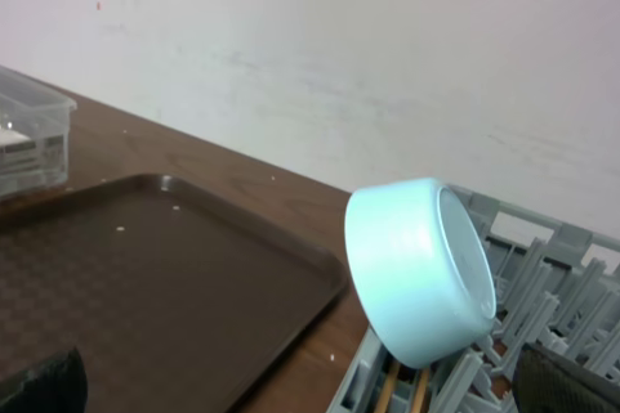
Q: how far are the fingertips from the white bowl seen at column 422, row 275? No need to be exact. Looks like 13 centimetres.
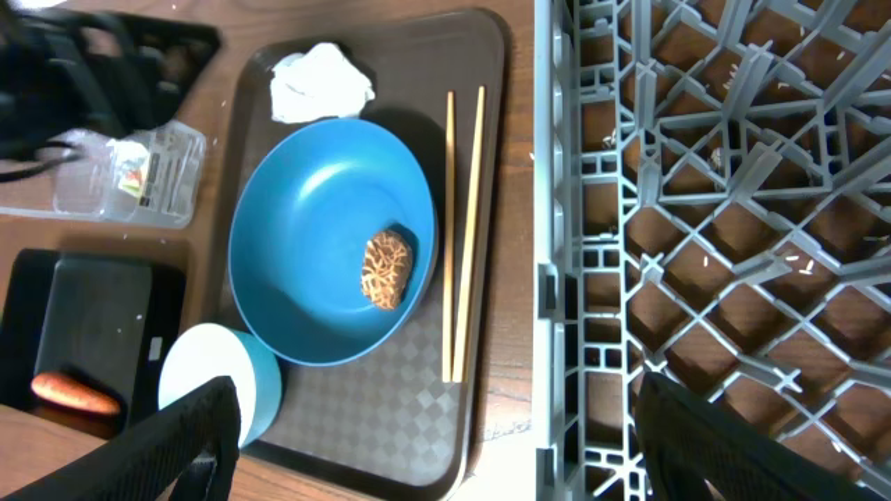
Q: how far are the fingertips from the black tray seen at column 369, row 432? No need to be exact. Looks like 31 centimetres.
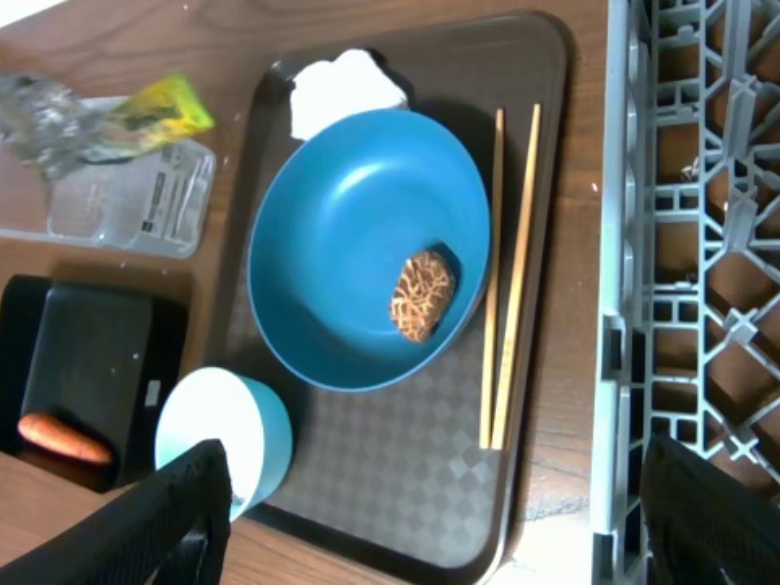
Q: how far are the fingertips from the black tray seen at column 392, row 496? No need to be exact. Looks like 31 centimetres.
